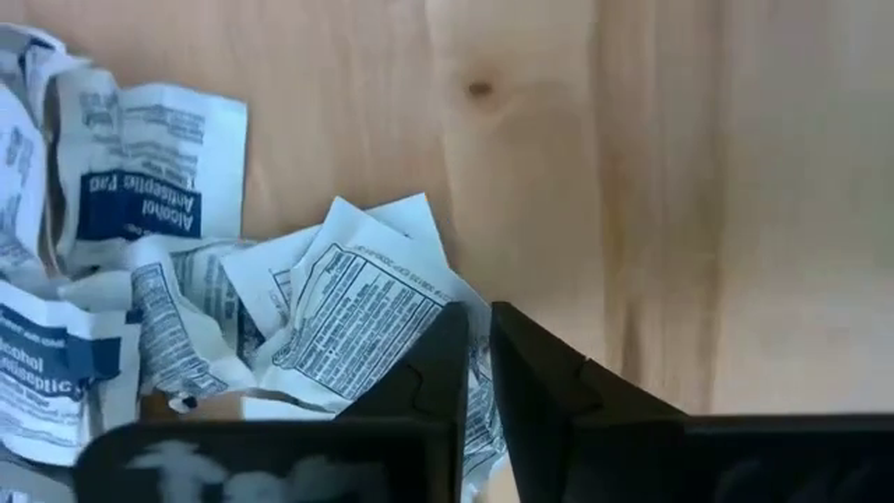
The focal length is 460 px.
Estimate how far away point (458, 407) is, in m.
0.065
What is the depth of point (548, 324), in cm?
11.1
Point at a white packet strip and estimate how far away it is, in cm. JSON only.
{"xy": [70, 356], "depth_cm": 9.7}
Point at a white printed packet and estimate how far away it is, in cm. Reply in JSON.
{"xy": [193, 369], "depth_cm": 10.7}
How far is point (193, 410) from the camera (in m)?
0.117
